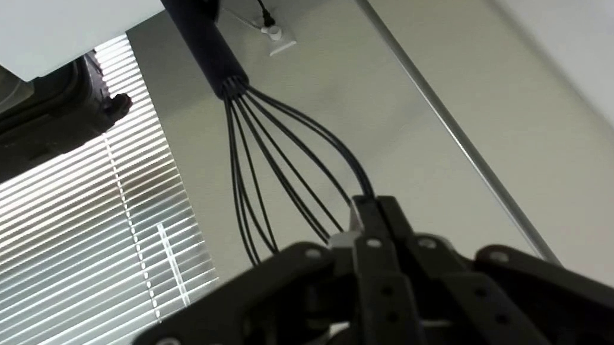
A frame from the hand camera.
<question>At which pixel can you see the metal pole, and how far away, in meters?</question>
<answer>(x=455, y=126), 0.579 m</answer>
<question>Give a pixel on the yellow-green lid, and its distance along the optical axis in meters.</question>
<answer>yellow-green lid not found</answer>
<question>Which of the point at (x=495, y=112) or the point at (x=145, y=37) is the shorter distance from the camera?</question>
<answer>the point at (x=495, y=112)</answer>
